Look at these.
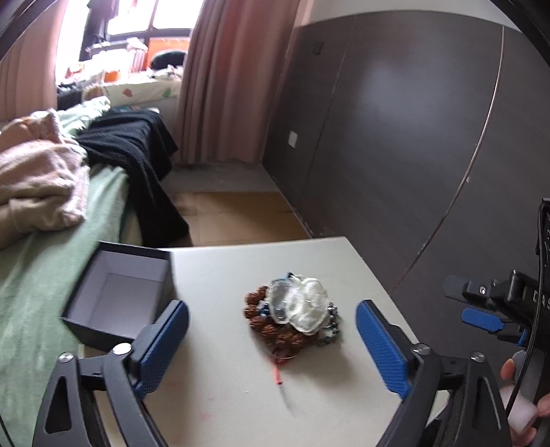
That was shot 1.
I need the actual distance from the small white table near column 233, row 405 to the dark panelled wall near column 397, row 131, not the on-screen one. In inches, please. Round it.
32 inches
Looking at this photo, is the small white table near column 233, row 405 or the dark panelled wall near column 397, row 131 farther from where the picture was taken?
the dark panelled wall
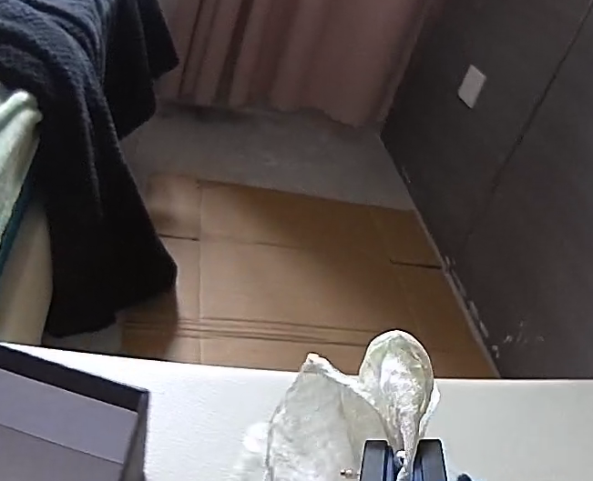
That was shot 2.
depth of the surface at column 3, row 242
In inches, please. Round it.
21 inches
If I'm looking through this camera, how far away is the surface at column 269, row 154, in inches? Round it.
58 inches
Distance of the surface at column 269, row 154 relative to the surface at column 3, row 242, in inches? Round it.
39 inches
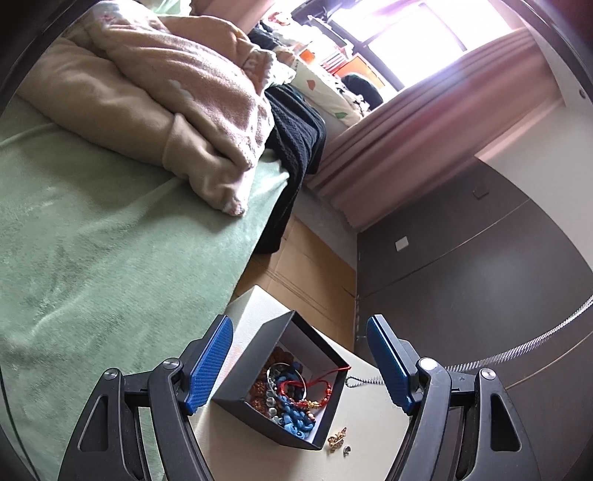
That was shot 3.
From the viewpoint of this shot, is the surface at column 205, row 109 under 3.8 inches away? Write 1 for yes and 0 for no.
0
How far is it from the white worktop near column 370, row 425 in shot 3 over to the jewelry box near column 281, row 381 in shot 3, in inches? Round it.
9 inches
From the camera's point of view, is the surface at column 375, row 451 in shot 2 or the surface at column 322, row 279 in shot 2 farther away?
the surface at column 322, row 279 in shot 2
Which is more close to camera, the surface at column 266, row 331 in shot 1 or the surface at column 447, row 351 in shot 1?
the surface at column 266, row 331 in shot 1
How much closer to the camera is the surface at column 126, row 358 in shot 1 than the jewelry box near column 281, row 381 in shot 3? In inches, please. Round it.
6 inches
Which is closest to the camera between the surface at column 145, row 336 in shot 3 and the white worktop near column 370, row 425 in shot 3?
the surface at column 145, row 336 in shot 3
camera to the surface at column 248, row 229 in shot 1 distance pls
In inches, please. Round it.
44 inches
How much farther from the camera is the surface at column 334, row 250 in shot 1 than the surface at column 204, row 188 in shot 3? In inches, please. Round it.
5 inches
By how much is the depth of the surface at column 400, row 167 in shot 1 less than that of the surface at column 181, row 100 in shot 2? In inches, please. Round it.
35 inches
